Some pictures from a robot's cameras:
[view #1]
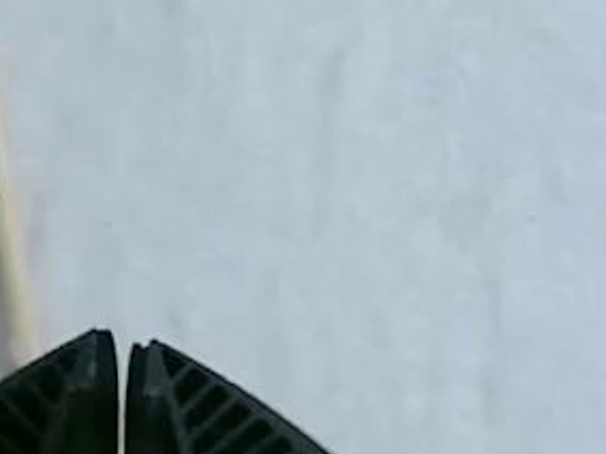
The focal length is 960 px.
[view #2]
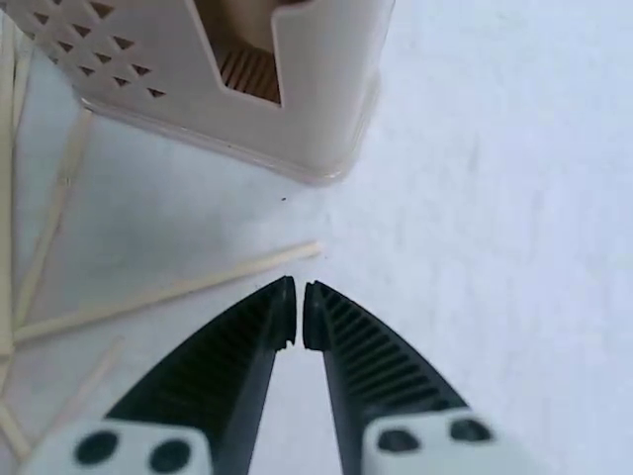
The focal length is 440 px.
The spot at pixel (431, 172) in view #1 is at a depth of 0.19 m.
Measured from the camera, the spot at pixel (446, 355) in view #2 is 0.19 m away.
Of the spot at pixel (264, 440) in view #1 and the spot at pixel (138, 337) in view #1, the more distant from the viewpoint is the spot at pixel (138, 337) in view #1.
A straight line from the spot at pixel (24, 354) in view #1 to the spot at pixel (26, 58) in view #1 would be 0.06 m long.
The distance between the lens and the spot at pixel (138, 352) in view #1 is 0.13 m.
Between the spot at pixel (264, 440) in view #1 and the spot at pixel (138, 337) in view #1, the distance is 0.07 m.
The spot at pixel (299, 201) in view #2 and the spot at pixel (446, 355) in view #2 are 0.10 m apart.
